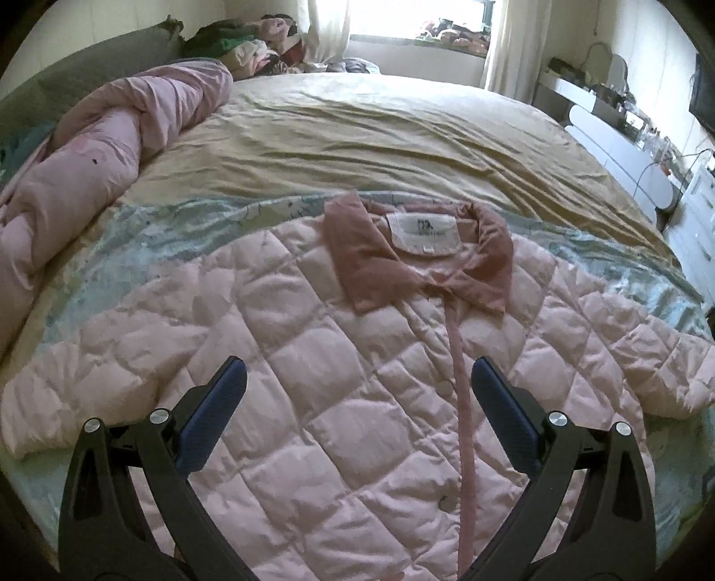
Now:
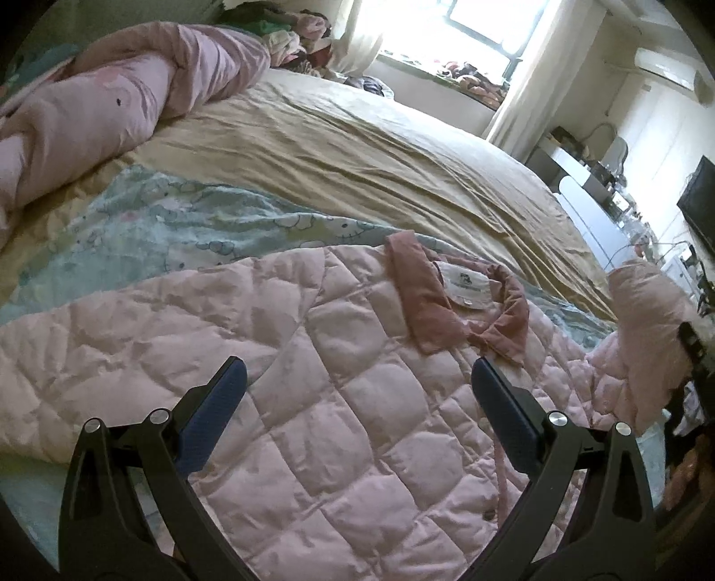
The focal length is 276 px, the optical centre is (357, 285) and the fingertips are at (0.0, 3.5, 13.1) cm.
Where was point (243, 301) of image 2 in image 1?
[188, 293]
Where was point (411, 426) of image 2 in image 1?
[341, 393]
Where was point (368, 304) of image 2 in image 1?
[299, 273]
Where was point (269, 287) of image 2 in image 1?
[209, 276]
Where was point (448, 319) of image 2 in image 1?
[391, 271]
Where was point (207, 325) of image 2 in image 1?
[161, 318]
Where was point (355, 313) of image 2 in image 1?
[282, 284]
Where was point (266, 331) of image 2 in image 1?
[202, 314]
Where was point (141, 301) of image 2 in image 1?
[121, 311]
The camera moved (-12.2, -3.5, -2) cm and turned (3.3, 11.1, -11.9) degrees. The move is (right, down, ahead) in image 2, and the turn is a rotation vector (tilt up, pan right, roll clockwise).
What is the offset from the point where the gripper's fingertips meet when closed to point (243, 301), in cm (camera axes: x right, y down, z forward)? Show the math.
In image 1: (188, 293)
Lens distortion: too large to triangulate
Depth ~ 23.6 cm
Right of the camera ~ -10.3 cm
Down from the camera ~ 1.5 cm
Offset = (right, down, depth) - fingertips = (-10.3, 1.5, 23.6) - (0.0, 3.5, 13.1) = (-10.3, -2.0, 10.5) cm
Between the fingers? no
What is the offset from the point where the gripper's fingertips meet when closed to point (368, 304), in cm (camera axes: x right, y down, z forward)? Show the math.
In image 1: (299, 273)
Lens distortion: small
Without the rotation = (299, 273) rotated by (-3.3, -11.1, 11.9) degrees = (243, 270)
Disparity in x = 243 - 368 = -125 px
Pixels from centre = 243 - 357 = -114 px
Depth = (focal length * move right - pixels from centre * move ahead) / disparity = (276 * (-12.2) - (-114) * (-2)) / (-125) = (-3367.2 - 228) / (-125) = -3595.2 / (-125) = 28.8 cm
Right of the camera = (x - centre x) * depth / focal length = (368 - 357) * 28.8 / 276 = 1.1 cm
Down from the camera = (y - centre y) * depth / focal length = (304 - 285) * 28.8 / 276 = 2.0 cm
Offset = (right, down, depth) - fingertips = (1.1, 2.0, 28.8) - (0.0, 3.5, 13.1) = (1.1, -1.5, 15.7) cm
Between the fingers? no
